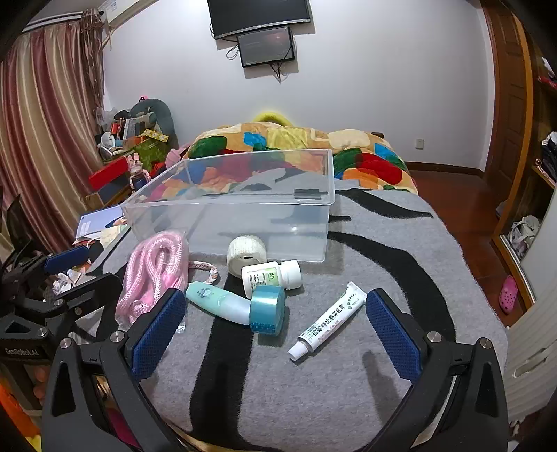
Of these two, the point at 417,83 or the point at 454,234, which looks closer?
the point at 454,234

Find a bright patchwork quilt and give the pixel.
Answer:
(296, 146)

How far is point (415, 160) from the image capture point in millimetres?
1598

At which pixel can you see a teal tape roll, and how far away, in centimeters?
(267,309), 14.0 centimeters

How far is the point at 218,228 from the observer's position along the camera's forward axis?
8.50 inches

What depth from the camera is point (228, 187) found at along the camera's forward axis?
0.363 m

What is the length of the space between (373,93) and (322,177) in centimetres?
158.2

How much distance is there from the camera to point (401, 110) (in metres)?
1.338

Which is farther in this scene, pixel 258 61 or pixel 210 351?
pixel 258 61

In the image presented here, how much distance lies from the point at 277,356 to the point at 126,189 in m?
1.401

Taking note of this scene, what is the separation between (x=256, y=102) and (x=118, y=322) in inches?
68.91

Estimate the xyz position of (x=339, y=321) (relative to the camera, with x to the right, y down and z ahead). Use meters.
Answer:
(0.050, 0.069, 0.148)

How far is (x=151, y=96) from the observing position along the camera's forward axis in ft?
4.794

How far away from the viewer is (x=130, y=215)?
235mm

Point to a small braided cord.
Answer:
(206, 267)

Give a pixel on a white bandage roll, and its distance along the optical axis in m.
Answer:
[246,253], 0.189 m

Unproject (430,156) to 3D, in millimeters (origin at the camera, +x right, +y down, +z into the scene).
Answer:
(1471, -699, 1528)

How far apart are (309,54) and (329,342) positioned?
1.769 m

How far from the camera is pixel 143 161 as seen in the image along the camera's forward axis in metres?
1.423

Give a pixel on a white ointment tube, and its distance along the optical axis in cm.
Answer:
(327,321), 14.6 cm

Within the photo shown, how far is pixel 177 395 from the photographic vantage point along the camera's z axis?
0.376 feet

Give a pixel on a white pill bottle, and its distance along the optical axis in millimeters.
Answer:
(272, 274), 176 millimeters

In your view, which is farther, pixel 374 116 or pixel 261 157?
pixel 374 116
